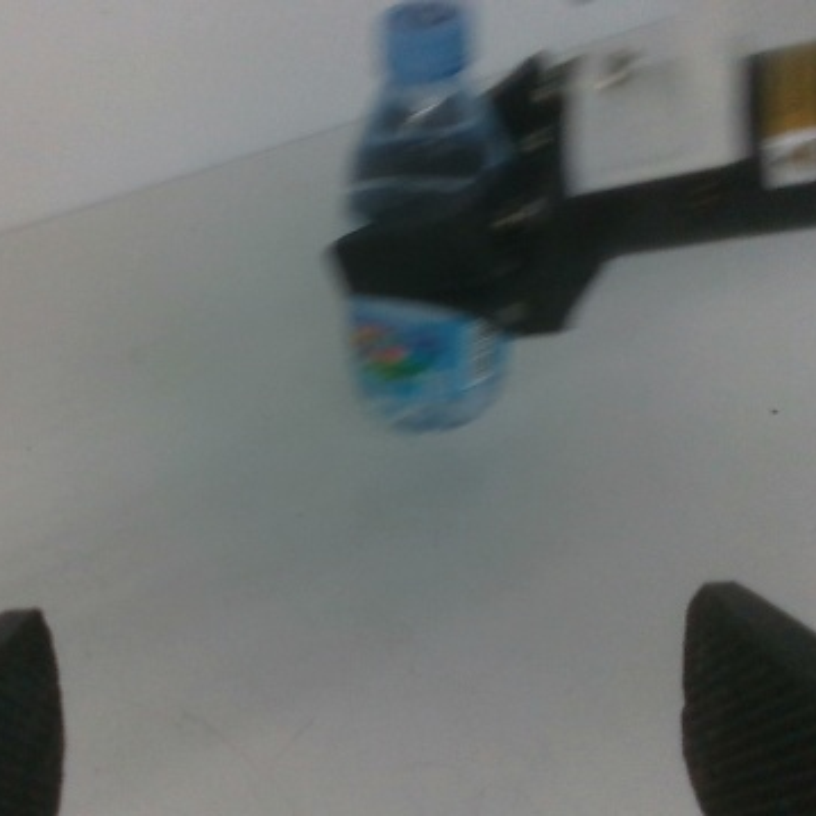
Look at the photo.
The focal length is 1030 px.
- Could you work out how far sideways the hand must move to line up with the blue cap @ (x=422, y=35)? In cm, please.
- 2.0 cm right
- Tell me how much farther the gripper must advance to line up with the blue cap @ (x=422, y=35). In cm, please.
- 24.2 cm
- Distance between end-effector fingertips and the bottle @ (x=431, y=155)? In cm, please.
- 24.0 cm
